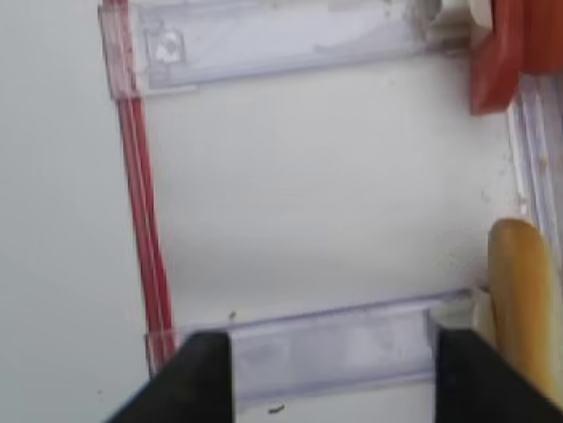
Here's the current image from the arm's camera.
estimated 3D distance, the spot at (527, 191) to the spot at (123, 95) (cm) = 17.7
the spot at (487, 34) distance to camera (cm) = 29.0
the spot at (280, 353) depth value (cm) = 33.7
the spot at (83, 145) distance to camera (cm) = 34.0
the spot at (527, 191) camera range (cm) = 33.0
